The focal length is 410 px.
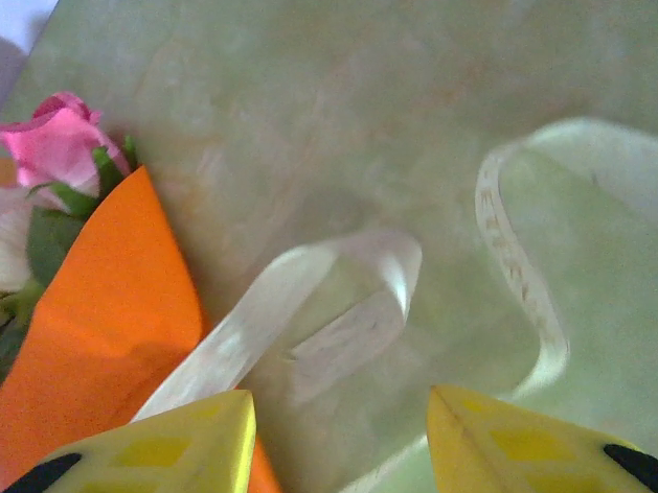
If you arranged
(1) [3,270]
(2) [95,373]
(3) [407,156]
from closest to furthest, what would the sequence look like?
1. (3) [407,156]
2. (2) [95,373]
3. (1) [3,270]

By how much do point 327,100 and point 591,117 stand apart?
0.343ft

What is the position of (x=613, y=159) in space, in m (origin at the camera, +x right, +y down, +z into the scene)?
(0.102, -0.031, 0.143)

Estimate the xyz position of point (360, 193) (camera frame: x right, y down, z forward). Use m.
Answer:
(0.014, -0.023, 0.181)

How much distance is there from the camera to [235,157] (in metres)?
0.205

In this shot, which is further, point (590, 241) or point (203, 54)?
point (203, 54)

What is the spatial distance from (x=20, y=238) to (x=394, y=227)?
20.2 cm

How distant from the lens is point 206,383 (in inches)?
7.32

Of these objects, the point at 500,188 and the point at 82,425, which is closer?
the point at 500,188

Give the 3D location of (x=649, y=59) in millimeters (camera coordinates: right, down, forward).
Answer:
(109, -64, 137)

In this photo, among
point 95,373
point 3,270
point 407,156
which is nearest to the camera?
point 407,156

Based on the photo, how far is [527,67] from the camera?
151 millimetres

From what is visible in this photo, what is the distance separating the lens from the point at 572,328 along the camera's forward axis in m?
0.152

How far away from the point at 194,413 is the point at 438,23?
16.4cm

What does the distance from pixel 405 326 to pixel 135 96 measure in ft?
0.629

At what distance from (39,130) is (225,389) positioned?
0.151 meters

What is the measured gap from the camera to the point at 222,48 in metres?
0.203

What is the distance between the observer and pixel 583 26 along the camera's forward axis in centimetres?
14.3

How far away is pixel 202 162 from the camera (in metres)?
0.213

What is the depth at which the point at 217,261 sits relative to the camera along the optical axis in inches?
8.43

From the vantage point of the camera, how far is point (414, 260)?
173 mm

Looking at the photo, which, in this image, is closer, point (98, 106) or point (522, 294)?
point (522, 294)

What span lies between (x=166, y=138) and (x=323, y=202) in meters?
0.100
